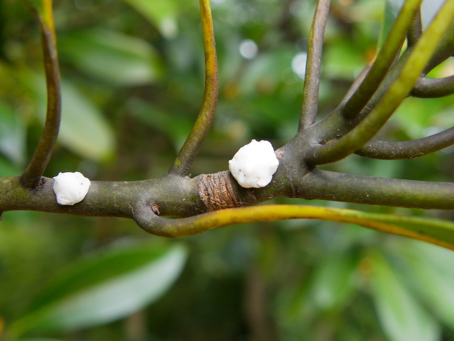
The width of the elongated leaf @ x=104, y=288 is 0.024 m.
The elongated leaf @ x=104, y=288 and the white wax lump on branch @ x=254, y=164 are 0.160 m apart.
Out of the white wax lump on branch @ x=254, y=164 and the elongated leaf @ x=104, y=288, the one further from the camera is the elongated leaf.
